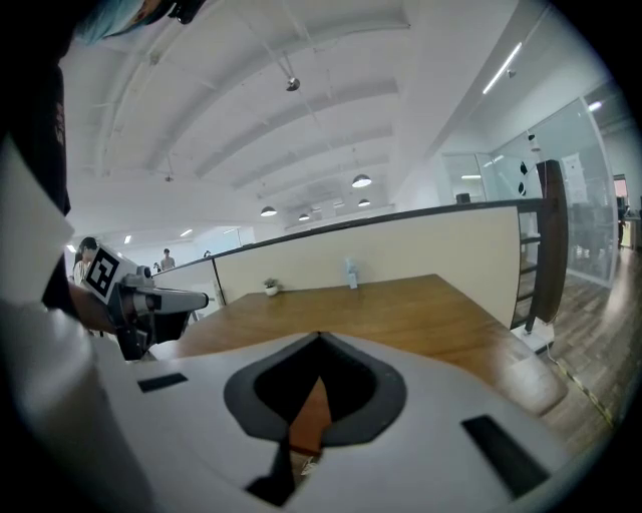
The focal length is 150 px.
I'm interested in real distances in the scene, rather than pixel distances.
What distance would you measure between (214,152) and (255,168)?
4.204 ft

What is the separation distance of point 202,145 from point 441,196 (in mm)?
5434

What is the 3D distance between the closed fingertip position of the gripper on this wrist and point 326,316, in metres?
0.356

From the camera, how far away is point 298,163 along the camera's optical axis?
13.264 feet

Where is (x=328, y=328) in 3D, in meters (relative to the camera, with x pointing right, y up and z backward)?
(0.013, -0.185, -0.370)

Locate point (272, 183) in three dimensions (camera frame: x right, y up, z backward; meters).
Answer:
(-1.778, 2.555, -4.812)

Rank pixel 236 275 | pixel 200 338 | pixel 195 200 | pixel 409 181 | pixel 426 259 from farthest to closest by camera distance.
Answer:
pixel 195 200 → pixel 409 181 → pixel 236 275 → pixel 426 259 → pixel 200 338

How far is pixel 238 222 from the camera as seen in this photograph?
511.2cm

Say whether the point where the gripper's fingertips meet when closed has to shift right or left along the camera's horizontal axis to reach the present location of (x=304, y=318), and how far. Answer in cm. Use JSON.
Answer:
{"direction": "left", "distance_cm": 5.2}

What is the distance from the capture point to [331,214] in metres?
6.176

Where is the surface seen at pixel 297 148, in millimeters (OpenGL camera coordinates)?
(-693, 2892, -3493)

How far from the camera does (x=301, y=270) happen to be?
731 mm

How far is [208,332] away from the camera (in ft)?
1.401

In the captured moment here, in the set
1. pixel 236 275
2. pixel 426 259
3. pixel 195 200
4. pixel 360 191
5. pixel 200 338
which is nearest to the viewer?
pixel 200 338

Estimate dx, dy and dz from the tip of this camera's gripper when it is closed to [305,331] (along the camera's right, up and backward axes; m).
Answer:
(-0.040, -0.142, -0.266)

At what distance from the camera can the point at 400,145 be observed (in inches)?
115.97

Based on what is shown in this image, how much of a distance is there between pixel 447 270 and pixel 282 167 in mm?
4715

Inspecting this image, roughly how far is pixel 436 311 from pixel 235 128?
166.86 inches

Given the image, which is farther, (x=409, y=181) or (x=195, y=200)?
(x=195, y=200)

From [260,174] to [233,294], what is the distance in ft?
14.794

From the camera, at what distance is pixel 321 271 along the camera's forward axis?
2.299ft

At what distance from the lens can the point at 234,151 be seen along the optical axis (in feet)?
9.722

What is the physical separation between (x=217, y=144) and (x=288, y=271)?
13.460 ft

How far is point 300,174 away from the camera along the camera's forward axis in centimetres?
459.5

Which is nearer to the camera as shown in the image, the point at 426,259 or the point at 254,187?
the point at 426,259

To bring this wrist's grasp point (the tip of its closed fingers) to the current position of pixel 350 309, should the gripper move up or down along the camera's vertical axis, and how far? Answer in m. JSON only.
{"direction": "down", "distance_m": 0.109}
